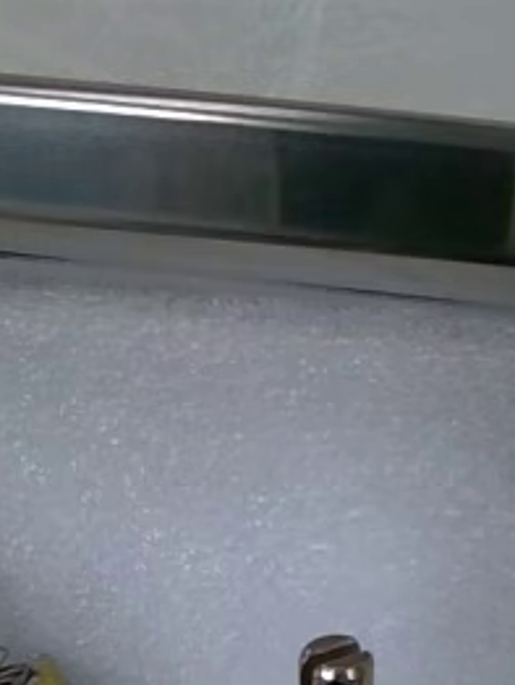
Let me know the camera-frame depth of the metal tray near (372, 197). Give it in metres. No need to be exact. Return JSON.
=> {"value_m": 0.09}
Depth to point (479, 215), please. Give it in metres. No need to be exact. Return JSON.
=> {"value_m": 0.09}
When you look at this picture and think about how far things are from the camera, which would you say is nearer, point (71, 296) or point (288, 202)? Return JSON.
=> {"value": "point (288, 202)"}
